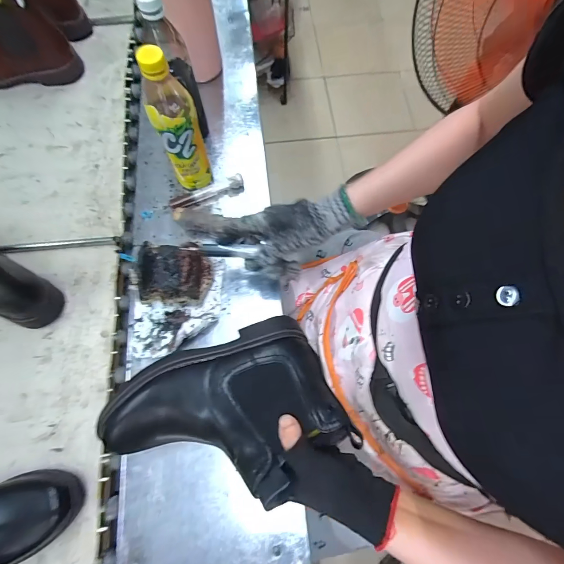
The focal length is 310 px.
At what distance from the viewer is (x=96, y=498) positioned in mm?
418

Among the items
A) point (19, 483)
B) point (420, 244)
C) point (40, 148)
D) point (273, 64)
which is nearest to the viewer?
point (420, 244)

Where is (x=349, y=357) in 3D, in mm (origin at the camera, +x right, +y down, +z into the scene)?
(76, 85, 350)

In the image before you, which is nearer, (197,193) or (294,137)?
(197,193)

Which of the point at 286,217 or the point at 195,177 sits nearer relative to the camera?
the point at 286,217

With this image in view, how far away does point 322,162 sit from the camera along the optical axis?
1.44 metres

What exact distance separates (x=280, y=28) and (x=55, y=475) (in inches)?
62.34

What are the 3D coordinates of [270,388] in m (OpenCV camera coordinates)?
(-0.013, 0.116, 0.336)

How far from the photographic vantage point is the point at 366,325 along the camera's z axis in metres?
0.33

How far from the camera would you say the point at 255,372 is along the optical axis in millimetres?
348

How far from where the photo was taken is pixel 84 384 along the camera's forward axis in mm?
461

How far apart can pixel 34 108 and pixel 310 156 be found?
1.06m

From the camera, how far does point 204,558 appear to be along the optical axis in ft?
1.22

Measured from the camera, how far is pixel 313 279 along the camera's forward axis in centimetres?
48.5

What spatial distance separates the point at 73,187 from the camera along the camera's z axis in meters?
0.57

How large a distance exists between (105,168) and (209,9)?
33.0 cm

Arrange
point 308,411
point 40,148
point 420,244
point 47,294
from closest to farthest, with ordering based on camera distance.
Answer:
point 420,244 → point 308,411 → point 47,294 → point 40,148

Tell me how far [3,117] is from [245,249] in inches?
23.72

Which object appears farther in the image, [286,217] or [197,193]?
[197,193]

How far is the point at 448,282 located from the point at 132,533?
1.507 ft

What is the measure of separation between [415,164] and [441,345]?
0.795 feet

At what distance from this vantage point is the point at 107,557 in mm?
398

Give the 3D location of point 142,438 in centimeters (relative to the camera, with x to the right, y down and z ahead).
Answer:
(-16.5, 18.5, 36.6)
